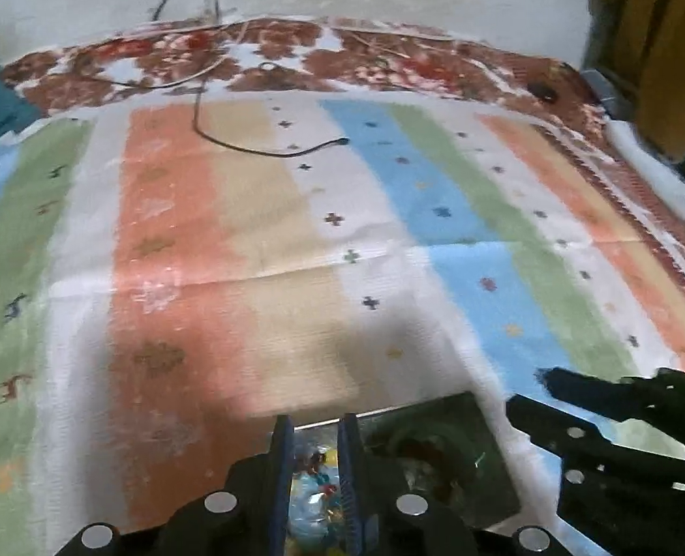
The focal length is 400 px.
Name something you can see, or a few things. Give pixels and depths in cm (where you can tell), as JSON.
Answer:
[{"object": "beads", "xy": [318, 488], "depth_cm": 24.1}, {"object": "black cable", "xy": [241, 149]}, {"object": "striped cloth", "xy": [191, 266], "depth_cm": 36.0}, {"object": "tray", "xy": [491, 462], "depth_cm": 23.7}]

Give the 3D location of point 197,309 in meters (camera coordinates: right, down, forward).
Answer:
(-0.124, 0.026, 0.328)

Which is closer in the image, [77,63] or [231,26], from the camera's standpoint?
[77,63]

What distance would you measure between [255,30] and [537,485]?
3.222 ft

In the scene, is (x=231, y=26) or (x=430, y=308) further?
(x=231, y=26)

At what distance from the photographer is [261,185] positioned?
0.465 meters

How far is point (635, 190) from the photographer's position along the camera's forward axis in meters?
0.779

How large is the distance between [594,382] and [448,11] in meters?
1.126

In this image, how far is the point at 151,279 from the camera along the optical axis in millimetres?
339

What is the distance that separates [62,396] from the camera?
244mm

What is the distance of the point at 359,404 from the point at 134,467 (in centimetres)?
17.4

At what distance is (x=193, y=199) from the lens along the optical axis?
0.426 m

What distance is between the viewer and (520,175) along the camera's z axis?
0.633m

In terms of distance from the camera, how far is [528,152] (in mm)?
716

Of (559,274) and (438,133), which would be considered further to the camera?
(438,133)

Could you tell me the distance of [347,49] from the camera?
0.829 metres

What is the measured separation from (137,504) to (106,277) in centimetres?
21.5

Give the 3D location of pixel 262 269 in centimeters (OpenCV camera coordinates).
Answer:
(-7.5, -0.9, 37.4)
